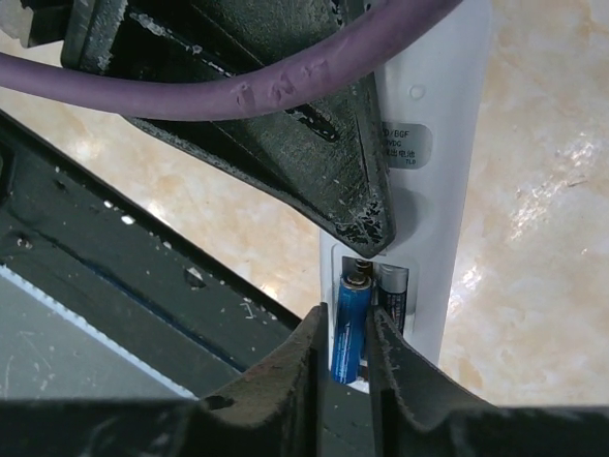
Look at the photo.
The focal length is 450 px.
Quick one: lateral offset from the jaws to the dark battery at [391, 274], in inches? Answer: 0.5 inches right
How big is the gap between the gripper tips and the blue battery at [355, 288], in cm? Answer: 1.4 centimeters
